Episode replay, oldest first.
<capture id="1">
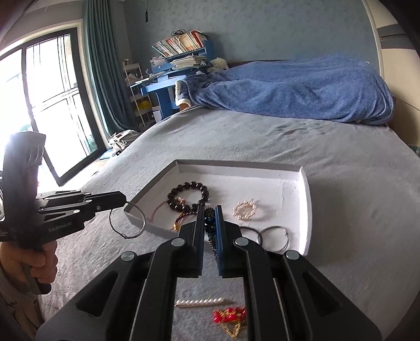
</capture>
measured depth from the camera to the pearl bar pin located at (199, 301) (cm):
14.6
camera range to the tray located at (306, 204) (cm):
20.8
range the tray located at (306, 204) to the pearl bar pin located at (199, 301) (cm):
19.9
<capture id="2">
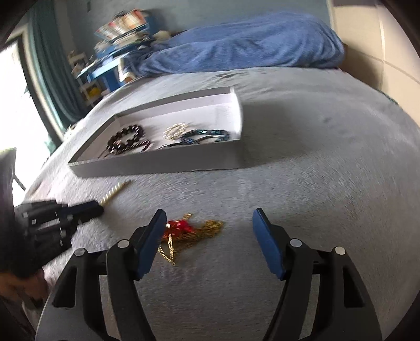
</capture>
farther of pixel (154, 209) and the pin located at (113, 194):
pin located at (113, 194)
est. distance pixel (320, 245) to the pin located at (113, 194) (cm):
23.4
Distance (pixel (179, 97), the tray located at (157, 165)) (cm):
19.0
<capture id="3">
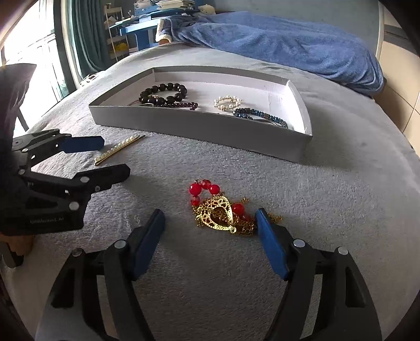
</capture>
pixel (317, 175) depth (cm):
14.1
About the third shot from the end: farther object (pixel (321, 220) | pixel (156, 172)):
pixel (156, 172)
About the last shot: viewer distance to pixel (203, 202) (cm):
11.8
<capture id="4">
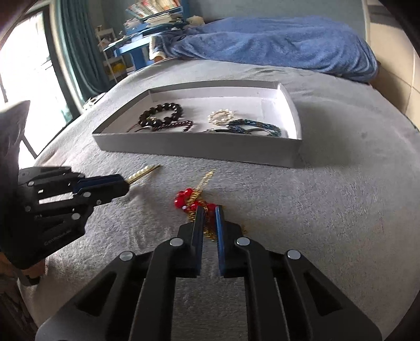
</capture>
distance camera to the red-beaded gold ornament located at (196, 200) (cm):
13.7
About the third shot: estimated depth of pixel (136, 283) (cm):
8.0
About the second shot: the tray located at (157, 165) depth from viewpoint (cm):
18.3
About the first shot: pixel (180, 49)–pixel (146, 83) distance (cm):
53.1
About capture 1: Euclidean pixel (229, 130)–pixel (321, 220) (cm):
47.7
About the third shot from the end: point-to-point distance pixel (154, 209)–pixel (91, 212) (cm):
8.0
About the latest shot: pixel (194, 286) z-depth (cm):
9.2
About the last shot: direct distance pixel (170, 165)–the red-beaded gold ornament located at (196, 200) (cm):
6.5
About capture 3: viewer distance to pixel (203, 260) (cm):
9.4
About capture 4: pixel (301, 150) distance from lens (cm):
17.3
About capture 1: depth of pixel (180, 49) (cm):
133.0
